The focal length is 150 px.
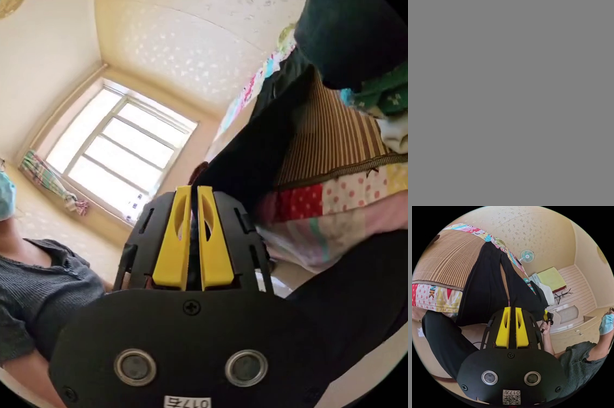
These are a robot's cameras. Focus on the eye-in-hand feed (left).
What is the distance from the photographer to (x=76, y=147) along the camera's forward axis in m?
1.789

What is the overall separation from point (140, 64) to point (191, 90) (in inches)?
38.01

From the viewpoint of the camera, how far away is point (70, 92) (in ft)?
4.677

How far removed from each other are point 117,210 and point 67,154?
1315 millimetres

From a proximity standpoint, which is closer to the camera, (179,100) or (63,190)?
(63,190)

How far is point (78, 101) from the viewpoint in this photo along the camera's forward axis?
1589 mm

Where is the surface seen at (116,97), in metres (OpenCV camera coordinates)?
(-1.540, -1.883, 1.993)

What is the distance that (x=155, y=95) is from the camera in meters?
1.955

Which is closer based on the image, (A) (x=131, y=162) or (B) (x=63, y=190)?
(B) (x=63, y=190)

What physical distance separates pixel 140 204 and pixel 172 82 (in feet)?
6.187

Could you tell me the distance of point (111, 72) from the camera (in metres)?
1.724

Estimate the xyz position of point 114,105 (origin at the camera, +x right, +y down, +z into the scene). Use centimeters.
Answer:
(-152.4, -167.5, 196.7)

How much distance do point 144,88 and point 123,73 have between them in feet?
1.913

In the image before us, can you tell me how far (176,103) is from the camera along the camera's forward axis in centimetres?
203.1

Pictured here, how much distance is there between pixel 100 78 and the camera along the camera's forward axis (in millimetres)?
1673

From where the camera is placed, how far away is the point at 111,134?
6.474 feet

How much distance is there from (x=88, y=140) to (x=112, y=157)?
0.566 m

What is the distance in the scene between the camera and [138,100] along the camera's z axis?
80.24 inches

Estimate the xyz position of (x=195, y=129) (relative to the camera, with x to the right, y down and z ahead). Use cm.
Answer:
(-12.7, -109.5, 207.6)

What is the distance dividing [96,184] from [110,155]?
494 millimetres
